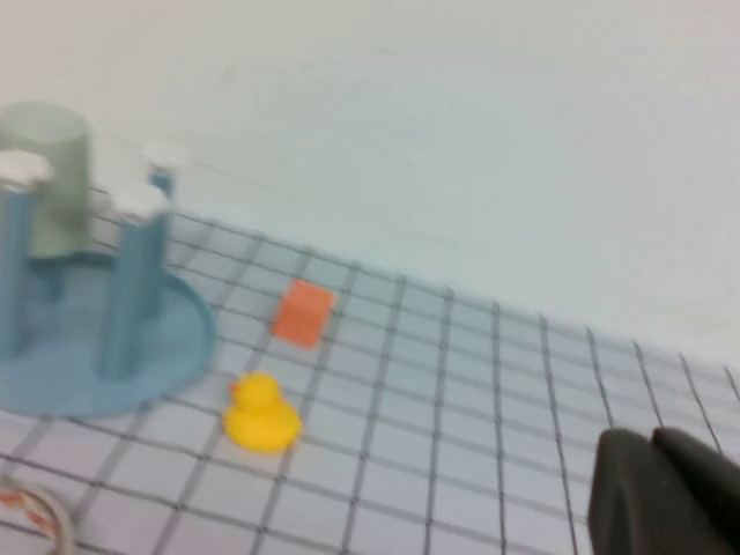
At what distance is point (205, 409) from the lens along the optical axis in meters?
0.469

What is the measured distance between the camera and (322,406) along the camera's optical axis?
1.650ft

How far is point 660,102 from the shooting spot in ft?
1.918

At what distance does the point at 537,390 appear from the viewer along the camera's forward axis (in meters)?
0.593

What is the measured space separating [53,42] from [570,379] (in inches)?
21.32

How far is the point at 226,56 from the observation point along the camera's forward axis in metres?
0.604

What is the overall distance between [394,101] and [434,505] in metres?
0.341

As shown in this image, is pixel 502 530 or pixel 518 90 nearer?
pixel 502 530

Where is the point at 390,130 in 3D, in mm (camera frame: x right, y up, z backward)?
(26, 139, -621)

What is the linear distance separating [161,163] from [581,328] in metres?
0.442

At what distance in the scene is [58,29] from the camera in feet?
1.999

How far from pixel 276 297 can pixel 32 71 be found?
30.1cm

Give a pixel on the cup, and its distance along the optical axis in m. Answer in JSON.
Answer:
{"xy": [50, 174], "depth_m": 0.432}

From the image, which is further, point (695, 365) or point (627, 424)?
point (695, 365)

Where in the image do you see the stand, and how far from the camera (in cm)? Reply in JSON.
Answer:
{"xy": [71, 347], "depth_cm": 48.1}

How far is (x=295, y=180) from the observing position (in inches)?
25.81

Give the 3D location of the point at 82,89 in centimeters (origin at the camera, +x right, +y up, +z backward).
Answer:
(-25.0, 17.7, -63.4)

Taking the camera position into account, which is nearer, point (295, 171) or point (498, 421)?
point (498, 421)

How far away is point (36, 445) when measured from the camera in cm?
41.0
